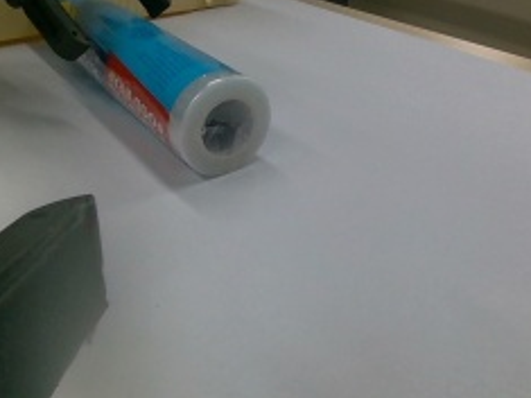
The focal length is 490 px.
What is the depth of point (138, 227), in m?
0.244
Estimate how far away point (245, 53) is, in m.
0.456
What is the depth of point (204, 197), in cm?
26.5
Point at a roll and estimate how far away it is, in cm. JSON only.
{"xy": [197, 102], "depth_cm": 25.3}
